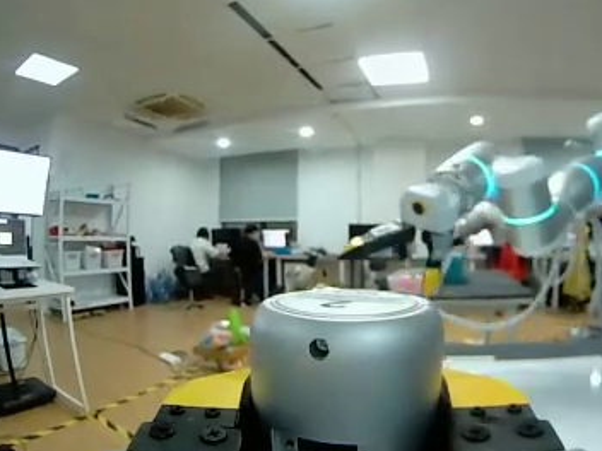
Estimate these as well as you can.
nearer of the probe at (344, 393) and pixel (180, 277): the probe at (344, 393)
